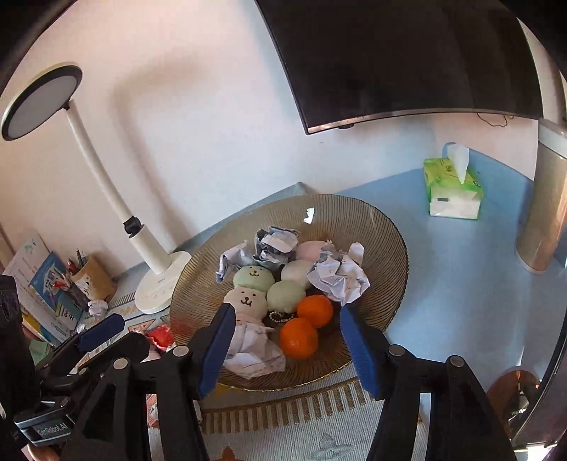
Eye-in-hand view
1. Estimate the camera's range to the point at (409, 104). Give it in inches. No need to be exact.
roughly 10 in
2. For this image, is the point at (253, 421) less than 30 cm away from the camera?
yep
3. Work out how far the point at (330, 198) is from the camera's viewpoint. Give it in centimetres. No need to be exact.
roughly 30 cm
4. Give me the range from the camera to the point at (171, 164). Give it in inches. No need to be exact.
roughly 14 in
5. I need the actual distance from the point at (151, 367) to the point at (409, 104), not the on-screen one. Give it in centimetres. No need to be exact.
roughly 42 cm
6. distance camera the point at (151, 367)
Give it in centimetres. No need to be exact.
roughly 6 cm
